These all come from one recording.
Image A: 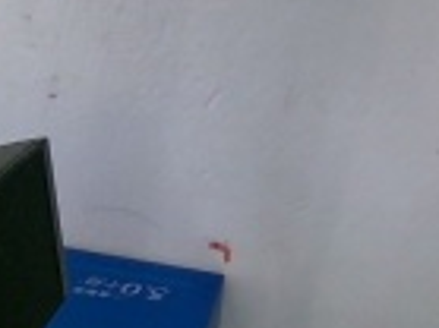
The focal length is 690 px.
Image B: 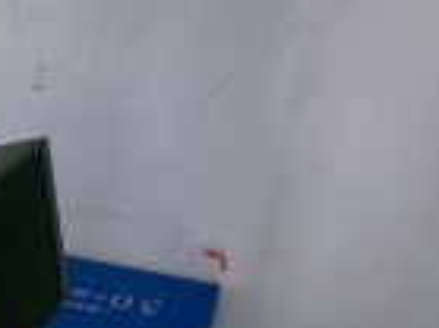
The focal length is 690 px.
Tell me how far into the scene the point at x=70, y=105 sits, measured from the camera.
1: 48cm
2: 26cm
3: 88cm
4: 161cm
2: 26cm
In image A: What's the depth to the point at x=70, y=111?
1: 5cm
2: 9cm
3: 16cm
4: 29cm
4: 29cm
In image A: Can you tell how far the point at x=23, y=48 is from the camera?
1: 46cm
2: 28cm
2: 28cm
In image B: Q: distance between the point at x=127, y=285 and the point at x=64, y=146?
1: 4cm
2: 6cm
2: 6cm
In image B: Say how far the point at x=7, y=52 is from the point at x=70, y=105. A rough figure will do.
3cm
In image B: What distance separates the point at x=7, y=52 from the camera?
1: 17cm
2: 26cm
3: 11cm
2: 26cm
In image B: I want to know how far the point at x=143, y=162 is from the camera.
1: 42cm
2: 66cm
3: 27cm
3: 27cm
